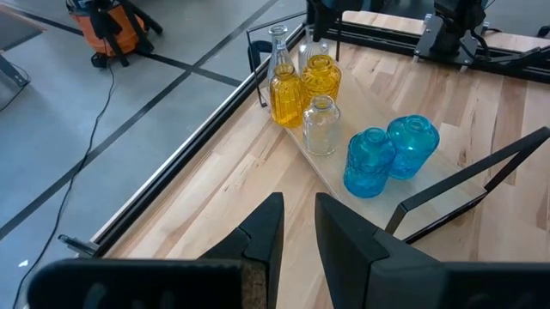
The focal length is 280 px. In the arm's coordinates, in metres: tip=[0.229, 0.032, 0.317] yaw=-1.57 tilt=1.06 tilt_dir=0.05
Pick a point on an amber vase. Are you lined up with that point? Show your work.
Amber vase: pixel (321, 74)
Spot straight below the gripper: below the image
Offset right in the image ≈ 0.050 m
Offset up in the image ≈ 0.357 m
Image right, in the arm's axes = (cos(yaw), sin(yaw)) = (cos(-1.57), sin(-1.57)) = (0.001, -1.000)
Image up, in the arm's axes = (-sin(yaw), cos(yaw)) = (1.000, 0.001)
Move = offset right · image right + offset up · image up = 0.050 · (0.001, -1.000) + 0.357 · (1.000, 0.001) = (0.357, -0.050) m
Goal = tip + move = (0.229, 0.032) + (0.357, -0.050) = (0.586, -0.018) m
Length of the move = √(0.357² + (-0.050)²) = 0.360 m
Lined up (within 0.02 m)? 0.360 ≥ 0.02, so no
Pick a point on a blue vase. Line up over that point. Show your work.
Blue vase: pixel (371, 149)
Spot straight below the gripper: below the image
Offset right in the image ≈ 0.095 m
Offset up in the image ≈ 0.181 m
Image right, in the arm's axes = (cos(yaw), sin(yaw)) = (cos(-1.57), sin(-1.57)) = (0.001, -1.000)
Image up, in the arm's axes = (-sin(yaw), cos(yaw)) = (1.000, 0.001)
Move = offset right · image right + offset up · image up = 0.095 · (0.001, -1.000) + 0.181 · (1.000, 0.001) = (0.181, -0.095) m
Goal = tip + move = (0.229, 0.032) + (0.181, -0.095) = (0.410, -0.063) m
Length of the move = √(0.181² + (-0.095)²) = 0.204 m
Lined up already (within 0.02 m)? 0.204 ≥ 0.02, so no
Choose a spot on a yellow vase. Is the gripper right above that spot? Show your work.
Yellow vase: pixel (289, 104)
Spot straight below the gripper: below the image
Offset right in the image ≈ -0.009 m
Offset up in the image ≈ 0.333 m
Image right, in the arm's axes = (cos(yaw), sin(yaw)) = (cos(-1.57), sin(-1.57)) = (0.001, -1.000)
Image up, in the arm's axes = (-sin(yaw), cos(yaw)) = (1.000, 0.001)
Move = offset right · image right + offset up · image up = -0.009 · (0.001, -1.000) + 0.333 · (1.000, 0.001) = (0.333, 0.009) m
Goal = tip + move = (0.229, 0.032) + (0.333, 0.009) = (0.562, 0.041) m
Length of the move = √(0.333² + 0.009²) = 0.333 m
Lined up (within 0.02 m)? 0.333 ≥ 0.02, so no
